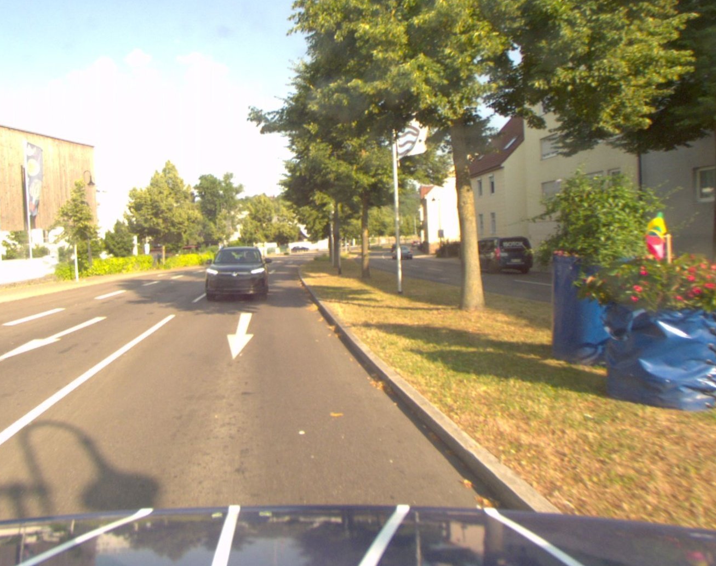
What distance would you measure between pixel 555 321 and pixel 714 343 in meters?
1.74

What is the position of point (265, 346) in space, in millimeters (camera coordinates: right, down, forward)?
(-1658, 1079, 8466)

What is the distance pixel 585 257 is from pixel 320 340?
4.48 metres

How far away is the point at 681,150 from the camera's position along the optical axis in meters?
23.3

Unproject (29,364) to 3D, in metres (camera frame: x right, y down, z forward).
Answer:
(-5.01, 1.28, 6.72)

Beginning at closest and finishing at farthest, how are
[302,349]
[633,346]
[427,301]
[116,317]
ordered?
[633,346] → [302,349] → [116,317] → [427,301]

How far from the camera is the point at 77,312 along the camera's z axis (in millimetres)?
12650

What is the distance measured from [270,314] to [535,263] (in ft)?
23.9

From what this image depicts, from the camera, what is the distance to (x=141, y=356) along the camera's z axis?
7.47 m

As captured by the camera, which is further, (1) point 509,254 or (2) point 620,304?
(1) point 509,254

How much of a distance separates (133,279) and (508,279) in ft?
63.1

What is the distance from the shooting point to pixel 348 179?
18.9 metres

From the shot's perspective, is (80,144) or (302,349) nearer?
(302,349)

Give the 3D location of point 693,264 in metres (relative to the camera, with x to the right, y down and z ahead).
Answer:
(12.44, -0.81, 23.35)

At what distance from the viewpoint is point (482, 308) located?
40.8ft

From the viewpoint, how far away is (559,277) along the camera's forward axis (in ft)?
20.2

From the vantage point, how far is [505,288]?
19.0 m

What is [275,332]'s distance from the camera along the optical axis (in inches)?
383

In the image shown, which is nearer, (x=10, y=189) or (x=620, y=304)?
(x=620, y=304)

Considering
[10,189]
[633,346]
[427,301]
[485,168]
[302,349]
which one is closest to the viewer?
[633,346]

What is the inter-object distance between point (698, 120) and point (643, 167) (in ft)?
31.1

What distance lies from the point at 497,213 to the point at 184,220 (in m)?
23.4

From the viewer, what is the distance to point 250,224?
72.2m
